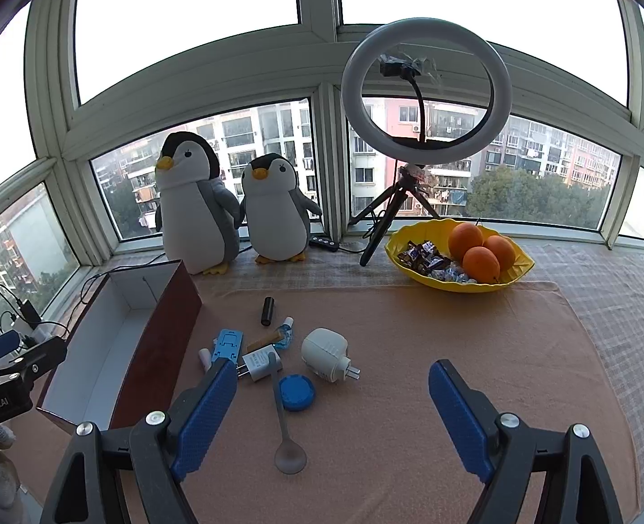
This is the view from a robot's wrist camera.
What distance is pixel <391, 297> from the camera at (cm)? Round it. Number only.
46
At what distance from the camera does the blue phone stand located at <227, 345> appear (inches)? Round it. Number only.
15
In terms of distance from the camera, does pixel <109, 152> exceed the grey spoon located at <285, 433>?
Yes
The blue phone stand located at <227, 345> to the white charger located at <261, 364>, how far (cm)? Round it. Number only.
7
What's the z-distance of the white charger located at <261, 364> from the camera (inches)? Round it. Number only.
14
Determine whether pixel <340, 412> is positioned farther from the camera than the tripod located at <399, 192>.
No
